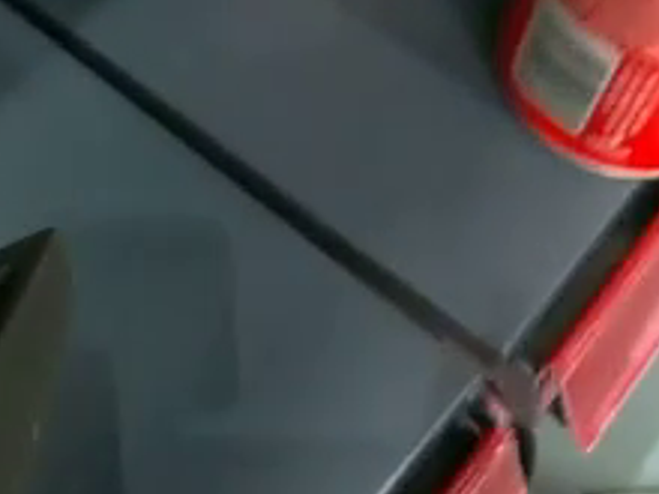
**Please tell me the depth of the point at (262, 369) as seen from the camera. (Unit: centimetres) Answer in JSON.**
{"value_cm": 22.3}

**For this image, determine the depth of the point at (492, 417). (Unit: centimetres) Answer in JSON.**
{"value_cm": 22.4}

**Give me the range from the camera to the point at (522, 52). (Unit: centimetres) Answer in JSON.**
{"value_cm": 24.1}

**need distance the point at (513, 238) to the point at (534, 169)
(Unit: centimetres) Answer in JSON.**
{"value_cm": 2.0}

